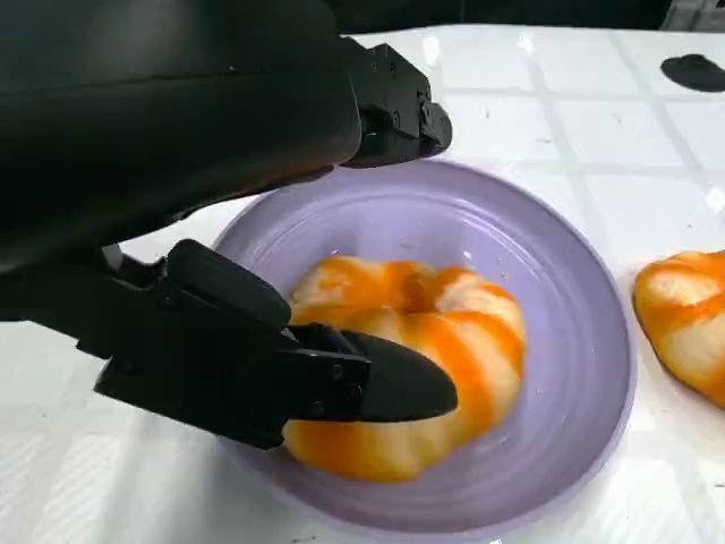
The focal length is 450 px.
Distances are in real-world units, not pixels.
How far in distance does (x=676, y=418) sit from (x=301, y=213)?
8.16 inches

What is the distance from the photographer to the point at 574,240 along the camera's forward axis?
226mm

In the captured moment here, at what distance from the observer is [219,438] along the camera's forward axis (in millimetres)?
170

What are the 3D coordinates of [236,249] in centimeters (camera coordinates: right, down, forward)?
(-6.7, -1.2, 22.6)

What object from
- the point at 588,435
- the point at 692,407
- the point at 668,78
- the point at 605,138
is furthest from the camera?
the point at 668,78

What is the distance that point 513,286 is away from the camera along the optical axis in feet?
0.762

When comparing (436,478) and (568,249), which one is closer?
(436,478)

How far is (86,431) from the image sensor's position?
188 millimetres

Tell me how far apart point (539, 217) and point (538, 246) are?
0.016 metres

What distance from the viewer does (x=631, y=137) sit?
12.78 inches

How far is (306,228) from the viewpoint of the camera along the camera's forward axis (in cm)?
24.7

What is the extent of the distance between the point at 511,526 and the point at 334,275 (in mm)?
116

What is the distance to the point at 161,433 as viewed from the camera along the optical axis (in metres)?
0.189

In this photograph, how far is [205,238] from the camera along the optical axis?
0.255 meters

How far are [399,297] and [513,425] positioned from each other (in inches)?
2.88

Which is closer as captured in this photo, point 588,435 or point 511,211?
point 588,435

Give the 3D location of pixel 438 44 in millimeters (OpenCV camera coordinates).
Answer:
(64, -209, 402)

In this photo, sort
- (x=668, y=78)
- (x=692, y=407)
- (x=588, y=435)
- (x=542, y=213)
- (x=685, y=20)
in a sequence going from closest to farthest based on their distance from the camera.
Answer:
(x=588, y=435)
(x=692, y=407)
(x=542, y=213)
(x=668, y=78)
(x=685, y=20)

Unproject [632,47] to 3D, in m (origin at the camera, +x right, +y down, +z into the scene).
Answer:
(0.246, -0.212, 0.410)

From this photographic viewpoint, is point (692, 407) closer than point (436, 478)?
No

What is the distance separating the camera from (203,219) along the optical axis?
0.871ft

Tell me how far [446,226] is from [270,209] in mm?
98

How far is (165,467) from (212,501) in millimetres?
25
